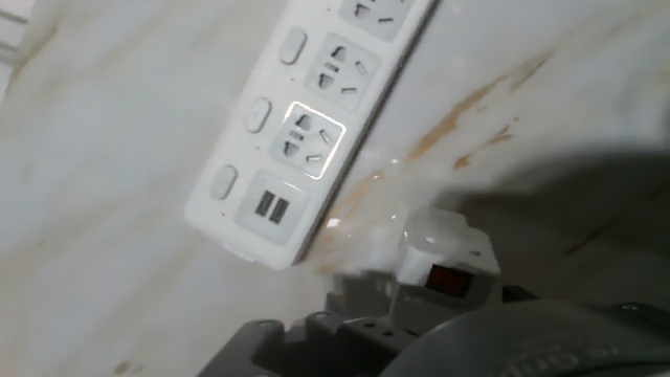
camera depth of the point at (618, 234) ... 28.3 cm
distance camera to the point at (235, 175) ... 26.2 cm
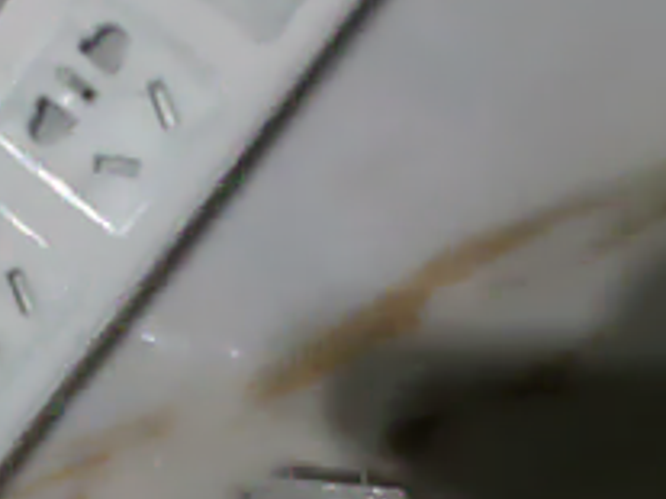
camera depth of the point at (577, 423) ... 30.3 cm
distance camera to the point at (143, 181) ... 26.2 cm
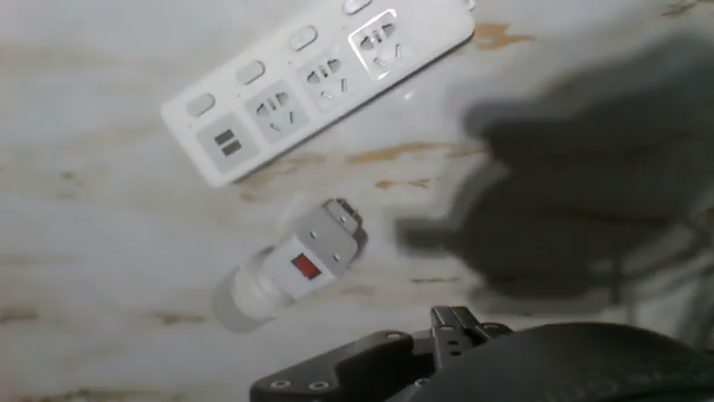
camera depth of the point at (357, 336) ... 41.4 cm
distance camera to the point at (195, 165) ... 38.5 cm
